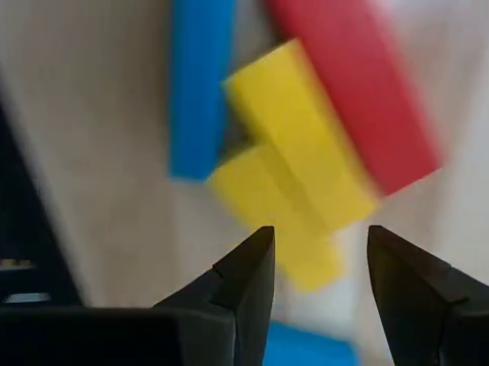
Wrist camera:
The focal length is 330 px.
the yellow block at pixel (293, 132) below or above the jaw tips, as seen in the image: Above.
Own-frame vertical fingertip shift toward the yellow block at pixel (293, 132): Up.
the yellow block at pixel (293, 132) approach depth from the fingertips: 1.7 cm.
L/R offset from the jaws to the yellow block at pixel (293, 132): 0.8 cm to the left.
